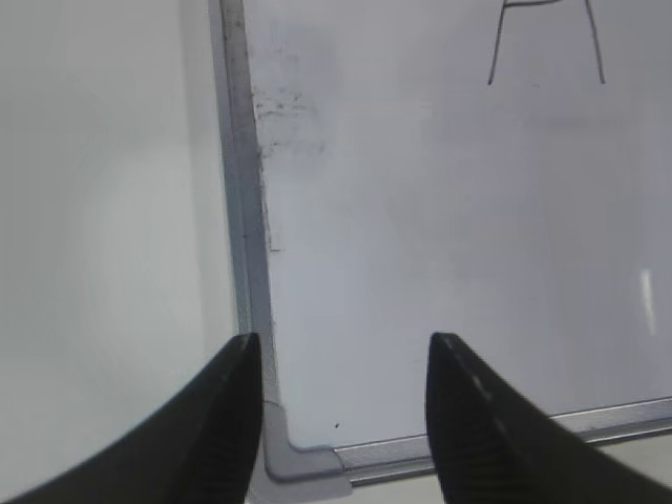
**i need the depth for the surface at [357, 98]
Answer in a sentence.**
From where the picture was taken, the surface at [357, 98] is about 26.7 cm away.

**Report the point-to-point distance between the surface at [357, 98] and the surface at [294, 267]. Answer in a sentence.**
A straight line from the surface at [357, 98] to the surface at [294, 267] would be 9.3 cm long.

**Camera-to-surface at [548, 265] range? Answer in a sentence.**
The surface at [548, 265] lies at roughly 27.3 cm from the camera.

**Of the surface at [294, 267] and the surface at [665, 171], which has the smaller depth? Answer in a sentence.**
Looking at the surface at [294, 267] and the surface at [665, 171], the camera sits closer to the surface at [294, 267].

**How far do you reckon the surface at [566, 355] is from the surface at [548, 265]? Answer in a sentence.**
The estimated distance from the surface at [548, 265] to the surface at [566, 355] is 4.7 cm.

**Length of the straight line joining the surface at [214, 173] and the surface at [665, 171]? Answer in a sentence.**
The straight-line distance between the surface at [214, 173] and the surface at [665, 171] is 24.7 cm.

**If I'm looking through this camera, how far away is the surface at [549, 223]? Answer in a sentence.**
The image puts the surface at [549, 223] at a depth of 27.6 cm.

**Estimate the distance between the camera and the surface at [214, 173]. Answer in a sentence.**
The camera sees the surface at [214, 173] at a depth of 25.3 cm.

